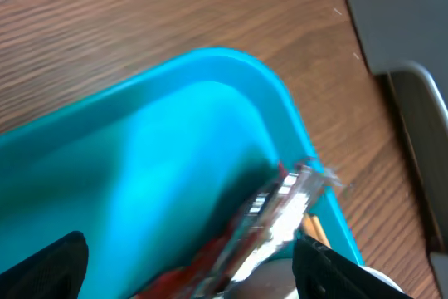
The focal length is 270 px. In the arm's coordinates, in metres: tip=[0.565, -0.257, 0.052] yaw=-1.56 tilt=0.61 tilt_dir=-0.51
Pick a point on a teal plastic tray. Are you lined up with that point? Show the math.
Teal plastic tray: pixel (130, 169)
Spot straight below the gripper: (157, 219)
Gap right in the picture ≈ -0.015 m
Gap up in the picture ≈ 0.026 m
Picture right, in the arm's axes = (cos(yaw), sin(yaw)) = (cos(-1.56), sin(-1.56)) = (0.011, -1.000)
Picture up, in the arm's axes = (-sin(yaw), cos(yaw)) = (1.000, 0.011)
Move = gap right × picture right + gap up × picture up = -0.015 × (0.011, -1.000) + 0.026 × (1.000, 0.011) = (0.026, 0.015) m
New position = tip + move = (0.565, -0.257) + (0.026, 0.015) = (0.591, -0.242) m
Length of the move = √(0.026² + 0.015²) = 0.030 m
Lined up (within 0.02 m)? 0.030 ≥ 0.02, so no
